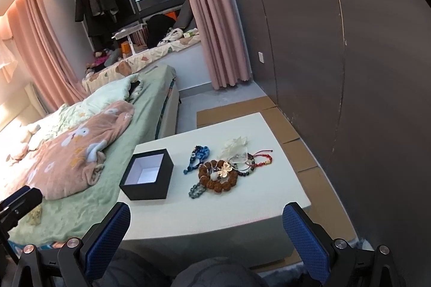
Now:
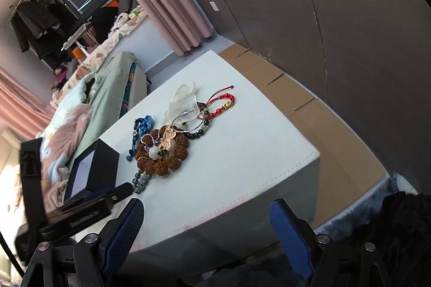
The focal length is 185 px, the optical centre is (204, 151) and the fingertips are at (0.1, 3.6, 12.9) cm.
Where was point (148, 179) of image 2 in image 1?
[203, 191]
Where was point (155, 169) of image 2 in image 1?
[215, 187]
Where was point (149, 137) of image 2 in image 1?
[209, 163]
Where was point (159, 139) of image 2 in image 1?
[216, 168]
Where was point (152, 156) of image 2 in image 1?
[213, 178]
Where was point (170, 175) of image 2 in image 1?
[221, 193]
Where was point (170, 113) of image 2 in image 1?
[228, 153]
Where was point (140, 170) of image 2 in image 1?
[199, 184]
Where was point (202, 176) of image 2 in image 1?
[244, 199]
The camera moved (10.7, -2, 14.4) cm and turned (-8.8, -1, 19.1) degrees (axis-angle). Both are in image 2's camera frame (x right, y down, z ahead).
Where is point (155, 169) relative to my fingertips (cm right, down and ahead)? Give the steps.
Match in image 1: (215, 187)
Lens distortion: small
Without the rotation = (215, 187) rotated by (8.8, 1, -19.1) degrees = (224, 153)
Disparity in x = 224 - 155 = 69 px
Pixels from centre = 224 - 204 = 20 px
Depth = (focal length · move right - pixels from centre · move ahead) / disparity = (185 · 10.7 - 20 · 14.4) / 69 = (1979.5 - 288) / 69 = 1691.5 / 69 = 24.5 cm
Right of the camera = (x - centre x) · depth / focal length = (155 - 204) · 24.5 / 185 = -6.5 cm
Down from the camera = (y - centre y) · depth / focal length = (169 - 151) · 24.5 / 185 = 2.4 cm
Offset = (right, down, depth) - fingertips = (-6.5, 2.4, 24.5) - (0.1, 3.6, 12.9) = (-6.6, -1.2, 11.6) cm
Between the fingers? no
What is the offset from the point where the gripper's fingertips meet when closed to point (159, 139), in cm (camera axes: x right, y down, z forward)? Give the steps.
Match in image 1: (216, 168)
Lens distortion: small
Without the rotation = (216, 168) rotated by (8.8, 1, -19.1) degrees = (219, 135)
Disparity in x = 219 - 159 = 60 px
Pixels from centre = 219 - 204 = 15 px
Depth = (focal length · move right - pixels from centre · move ahead) / disparity = (185 · 10.7 - 15 · 14.4) / 60 = (1979.5 - 216) / 60 = 1763.5 / 60 = 29.4 cm
Right of the camera ≈ -7.4 cm
Down from the camera ≈ -1.9 cm
Offset = (right, down, depth) - fingertips = (-7.4, -1.9, 29.4) - (0.1, 3.6, 12.9) = (-7.5, -5.5, 16.5) cm
Between the fingers? no
